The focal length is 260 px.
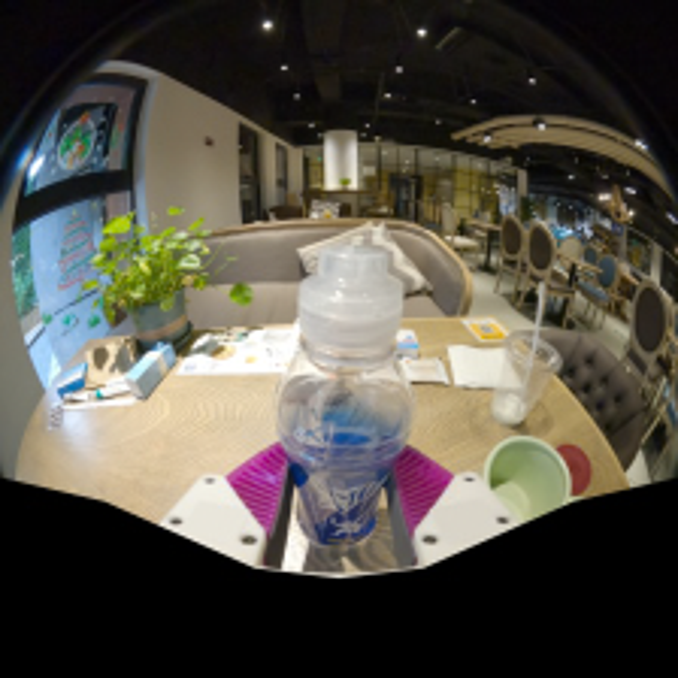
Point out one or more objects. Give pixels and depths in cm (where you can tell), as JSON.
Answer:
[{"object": "water bottle", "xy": [349, 410]}, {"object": "glass", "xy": [522, 376]}, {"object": "worktop", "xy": [183, 425], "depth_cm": 30.8}, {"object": "green cup", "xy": [528, 473], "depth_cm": 19.4}, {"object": "wooden table", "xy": [152, 440], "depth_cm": 27.5}]

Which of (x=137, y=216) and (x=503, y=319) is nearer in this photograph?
(x=137, y=216)

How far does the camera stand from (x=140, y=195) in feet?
3.936

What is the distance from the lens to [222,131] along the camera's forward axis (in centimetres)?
211.0

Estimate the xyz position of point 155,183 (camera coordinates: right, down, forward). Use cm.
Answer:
(-134.6, -112.4, 129.1)

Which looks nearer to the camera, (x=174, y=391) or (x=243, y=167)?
(x=174, y=391)

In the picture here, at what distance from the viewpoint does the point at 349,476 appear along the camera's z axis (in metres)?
0.095

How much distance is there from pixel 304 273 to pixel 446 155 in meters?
5.879

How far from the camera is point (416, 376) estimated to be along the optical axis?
400mm

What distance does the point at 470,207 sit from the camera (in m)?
5.313

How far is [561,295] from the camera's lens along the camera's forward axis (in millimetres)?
1834

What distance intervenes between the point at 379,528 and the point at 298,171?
20.949 feet

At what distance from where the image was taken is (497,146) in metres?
4.010

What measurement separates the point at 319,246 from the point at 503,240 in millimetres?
2441

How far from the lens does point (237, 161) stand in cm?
275.4

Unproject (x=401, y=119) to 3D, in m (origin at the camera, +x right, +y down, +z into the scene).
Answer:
(1.277, -4.612, 4.006)

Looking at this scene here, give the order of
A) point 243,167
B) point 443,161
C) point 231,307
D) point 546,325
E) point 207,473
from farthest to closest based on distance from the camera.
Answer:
point 443,161
point 243,167
point 546,325
point 231,307
point 207,473

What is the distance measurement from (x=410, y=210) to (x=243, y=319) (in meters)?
5.676
